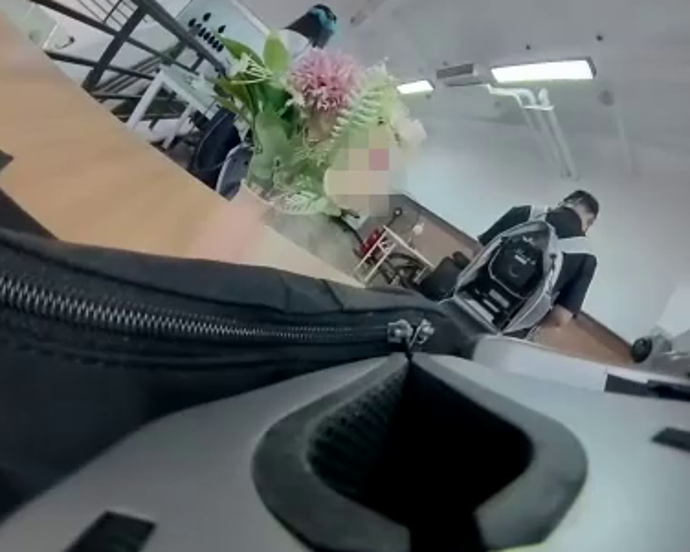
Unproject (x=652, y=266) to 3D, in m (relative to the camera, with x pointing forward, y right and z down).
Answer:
(1.708, 2.932, 0.070)

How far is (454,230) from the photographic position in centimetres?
373.7

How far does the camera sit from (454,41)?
8.962ft

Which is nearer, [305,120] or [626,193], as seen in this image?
[305,120]

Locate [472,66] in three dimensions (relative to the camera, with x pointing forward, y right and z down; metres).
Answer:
(2.320, 1.365, -2.342)

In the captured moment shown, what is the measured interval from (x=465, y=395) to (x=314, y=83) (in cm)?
22.7

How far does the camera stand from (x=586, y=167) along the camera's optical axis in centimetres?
245.6

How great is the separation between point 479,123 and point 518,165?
49.78 inches

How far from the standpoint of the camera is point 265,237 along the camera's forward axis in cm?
58.5

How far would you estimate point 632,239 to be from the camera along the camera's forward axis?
6.262 ft

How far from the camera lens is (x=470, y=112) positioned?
12.034 feet

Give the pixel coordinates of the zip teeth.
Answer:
(37, 290)

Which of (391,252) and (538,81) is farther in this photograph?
(391,252)

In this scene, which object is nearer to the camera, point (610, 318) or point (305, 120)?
point (305, 120)

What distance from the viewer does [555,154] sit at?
2416mm

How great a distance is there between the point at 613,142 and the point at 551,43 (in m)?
1.32

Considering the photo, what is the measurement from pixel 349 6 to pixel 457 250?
4.80 m

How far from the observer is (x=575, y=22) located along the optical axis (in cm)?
126.1
